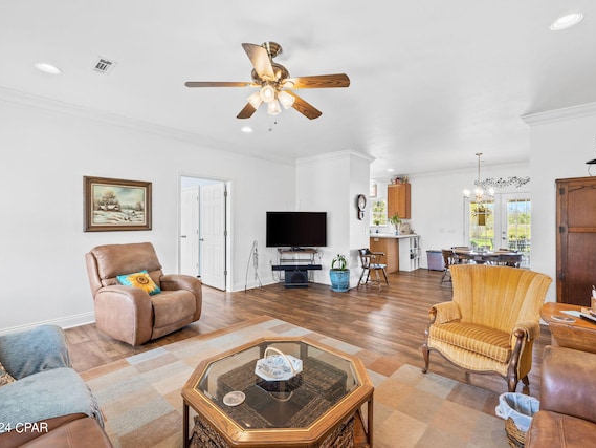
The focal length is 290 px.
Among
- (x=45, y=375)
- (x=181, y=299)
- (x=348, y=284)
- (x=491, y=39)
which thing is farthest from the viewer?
(x=348, y=284)

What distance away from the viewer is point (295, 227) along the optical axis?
5790 mm

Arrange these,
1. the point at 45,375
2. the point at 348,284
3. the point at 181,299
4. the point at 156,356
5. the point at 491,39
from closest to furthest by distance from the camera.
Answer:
1. the point at 45,375
2. the point at 491,39
3. the point at 156,356
4. the point at 181,299
5. the point at 348,284

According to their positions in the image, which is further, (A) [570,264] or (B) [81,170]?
(B) [81,170]

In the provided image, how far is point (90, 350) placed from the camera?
3.01 m

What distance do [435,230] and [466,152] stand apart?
2.73 m

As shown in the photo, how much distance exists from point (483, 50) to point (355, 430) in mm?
2896

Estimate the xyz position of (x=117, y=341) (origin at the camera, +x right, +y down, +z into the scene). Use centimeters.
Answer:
(-195, 128, 323)

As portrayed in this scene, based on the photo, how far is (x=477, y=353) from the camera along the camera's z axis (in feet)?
7.08

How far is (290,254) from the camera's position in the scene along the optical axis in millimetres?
6029

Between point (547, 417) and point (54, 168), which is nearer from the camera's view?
point (547, 417)

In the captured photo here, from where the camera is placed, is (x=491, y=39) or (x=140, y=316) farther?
(x=140, y=316)

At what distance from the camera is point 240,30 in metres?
2.11

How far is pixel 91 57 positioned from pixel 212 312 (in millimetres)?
3220

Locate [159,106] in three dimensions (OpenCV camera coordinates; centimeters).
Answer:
(-164, -140, 353)

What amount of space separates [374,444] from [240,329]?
2.14m

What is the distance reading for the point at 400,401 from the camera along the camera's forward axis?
6.83 ft

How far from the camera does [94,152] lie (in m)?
3.82

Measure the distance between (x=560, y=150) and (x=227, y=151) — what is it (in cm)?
487

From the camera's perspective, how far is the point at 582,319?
1813 millimetres

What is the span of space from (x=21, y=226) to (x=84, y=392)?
9.36 ft

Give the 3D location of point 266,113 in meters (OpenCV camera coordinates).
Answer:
(-0.40, -1.42, 3.76)

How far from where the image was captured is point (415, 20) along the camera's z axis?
195 centimetres
